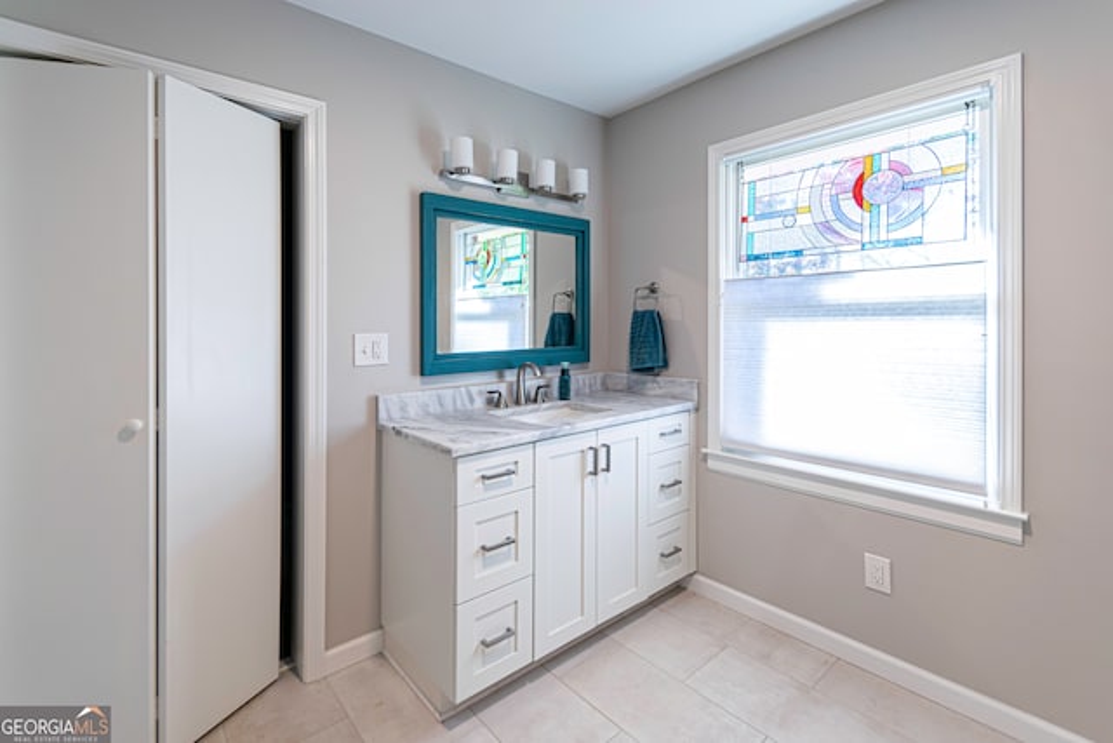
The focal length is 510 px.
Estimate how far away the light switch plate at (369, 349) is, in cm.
199.8
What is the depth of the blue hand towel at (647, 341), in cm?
260.7
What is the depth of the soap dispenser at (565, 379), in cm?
254.1
